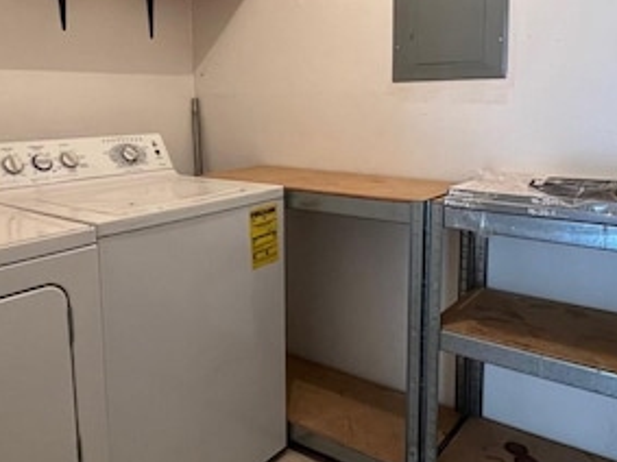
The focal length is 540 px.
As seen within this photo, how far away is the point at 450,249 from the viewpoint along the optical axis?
74.4 inches

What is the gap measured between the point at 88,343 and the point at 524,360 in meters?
1.05

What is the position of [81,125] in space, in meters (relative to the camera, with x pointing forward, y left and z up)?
(1.99, 0.87, 0.41)

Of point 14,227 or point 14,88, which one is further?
point 14,88

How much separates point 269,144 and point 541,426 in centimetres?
139

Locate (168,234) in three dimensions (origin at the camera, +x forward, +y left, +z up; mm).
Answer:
(1340, 352, 2)

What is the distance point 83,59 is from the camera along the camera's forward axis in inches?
76.9

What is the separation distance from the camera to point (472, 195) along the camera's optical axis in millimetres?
1401

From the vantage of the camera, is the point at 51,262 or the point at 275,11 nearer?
the point at 51,262

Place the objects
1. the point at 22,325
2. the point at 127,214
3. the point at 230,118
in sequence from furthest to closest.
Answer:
the point at 230,118 > the point at 127,214 > the point at 22,325

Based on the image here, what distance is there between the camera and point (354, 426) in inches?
75.0

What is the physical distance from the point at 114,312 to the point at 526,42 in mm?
1375

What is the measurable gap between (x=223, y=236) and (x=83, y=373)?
0.49 m

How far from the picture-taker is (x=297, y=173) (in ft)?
6.68

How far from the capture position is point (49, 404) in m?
1.14

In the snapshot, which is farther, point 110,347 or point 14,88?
point 14,88

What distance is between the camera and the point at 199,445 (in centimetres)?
155

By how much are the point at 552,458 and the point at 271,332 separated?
0.93m

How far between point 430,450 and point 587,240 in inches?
29.7

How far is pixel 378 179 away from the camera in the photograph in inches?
73.9

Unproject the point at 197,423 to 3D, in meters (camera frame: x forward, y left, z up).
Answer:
(1.53, 0.31, -0.51)

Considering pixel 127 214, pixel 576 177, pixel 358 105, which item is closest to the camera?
pixel 127 214

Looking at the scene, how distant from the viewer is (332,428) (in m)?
1.89
